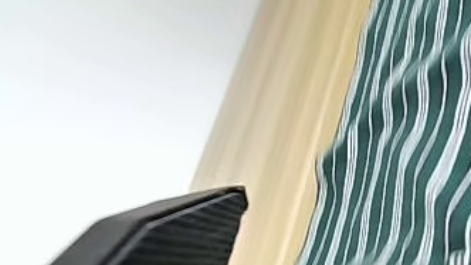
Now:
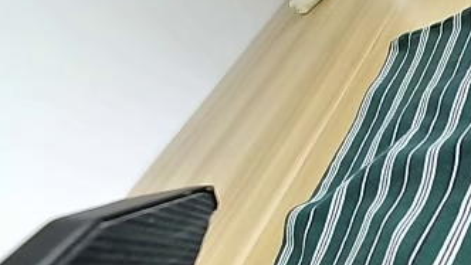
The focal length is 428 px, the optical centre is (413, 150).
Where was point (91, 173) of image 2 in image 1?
[148, 175]
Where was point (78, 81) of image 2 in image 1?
[111, 96]
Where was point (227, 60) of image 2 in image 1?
[236, 43]
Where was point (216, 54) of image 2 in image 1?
[224, 40]
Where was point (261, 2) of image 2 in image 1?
out of view
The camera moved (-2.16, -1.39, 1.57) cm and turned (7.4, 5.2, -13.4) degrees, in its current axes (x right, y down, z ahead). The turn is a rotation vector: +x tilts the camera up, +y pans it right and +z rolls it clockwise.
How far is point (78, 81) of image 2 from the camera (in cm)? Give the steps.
Match in image 1: (111, 96)
Lens distortion: small
Corrected for the turn = (111, 96) rotated by (-7.4, -5.2, 13.4) degrees = (72, 73)
Shift in y = 73 - 81 = -8 px, too small to triangulate
Estimated depth ≈ 61.6 cm
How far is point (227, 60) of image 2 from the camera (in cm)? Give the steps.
Match in image 1: (236, 43)
Lens distortion: small
Corrected for the turn = (236, 43) rotated by (-7.4, -5.2, 13.4) degrees = (219, 54)
Shift in x = 219 - 227 = -8 px, too small to triangulate
Estimated depth ≈ 77.6 cm
